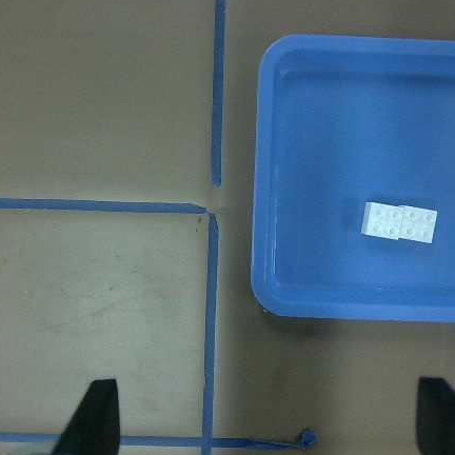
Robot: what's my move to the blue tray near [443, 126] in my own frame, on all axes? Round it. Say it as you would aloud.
Right: twenty centimetres, up: ten centimetres, forward: thirty-five centimetres
